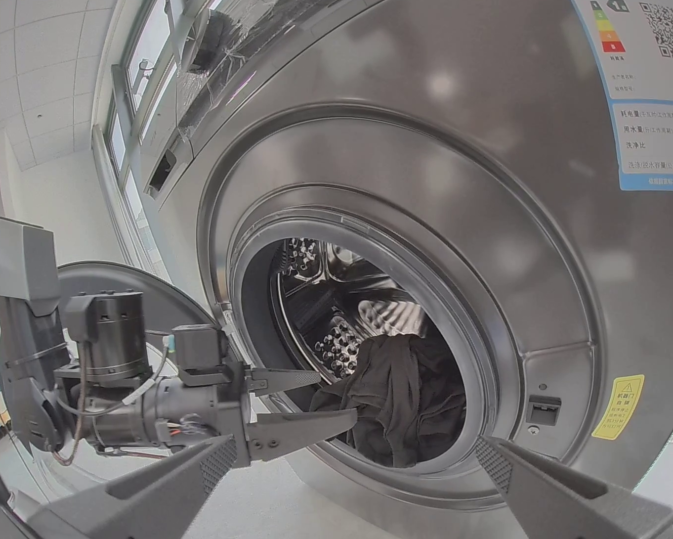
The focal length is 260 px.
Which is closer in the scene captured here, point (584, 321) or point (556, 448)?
point (584, 321)

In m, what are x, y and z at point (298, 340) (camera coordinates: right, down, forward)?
(-0.062, 0.113, 0.400)

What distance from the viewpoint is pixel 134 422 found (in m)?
0.14

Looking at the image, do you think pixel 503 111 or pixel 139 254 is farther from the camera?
pixel 139 254

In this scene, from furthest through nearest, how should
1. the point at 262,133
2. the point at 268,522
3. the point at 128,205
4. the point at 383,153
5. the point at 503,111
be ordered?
1. the point at 128,205
2. the point at 268,522
3. the point at 262,133
4. the point at 383,153
5. the point at 503,111

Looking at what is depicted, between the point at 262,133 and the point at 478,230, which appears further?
the point at 262,133

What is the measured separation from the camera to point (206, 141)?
0.718ft

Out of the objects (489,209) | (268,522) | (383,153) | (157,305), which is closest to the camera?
(489,209)

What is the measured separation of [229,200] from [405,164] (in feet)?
0.60

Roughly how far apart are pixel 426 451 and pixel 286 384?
17.7cm

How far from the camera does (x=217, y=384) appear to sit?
0.558ft

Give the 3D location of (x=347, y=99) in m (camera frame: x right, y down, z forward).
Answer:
(0.005, -0.095, 0.132)

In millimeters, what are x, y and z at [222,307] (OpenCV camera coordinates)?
(-171, 53, 363)

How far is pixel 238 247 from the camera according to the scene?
10.33 inches

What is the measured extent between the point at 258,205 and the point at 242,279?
9.3 cm

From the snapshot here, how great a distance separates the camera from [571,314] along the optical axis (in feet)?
0.32

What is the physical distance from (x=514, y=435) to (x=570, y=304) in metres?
0.12

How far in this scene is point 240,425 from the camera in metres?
0.14

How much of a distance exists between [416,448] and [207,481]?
0.27m

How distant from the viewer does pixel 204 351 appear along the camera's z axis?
0.561 ft

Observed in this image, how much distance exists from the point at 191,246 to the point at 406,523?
21.84 inches

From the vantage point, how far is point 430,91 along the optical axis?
0.11 meters

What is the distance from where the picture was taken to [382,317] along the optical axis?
57.6 cm
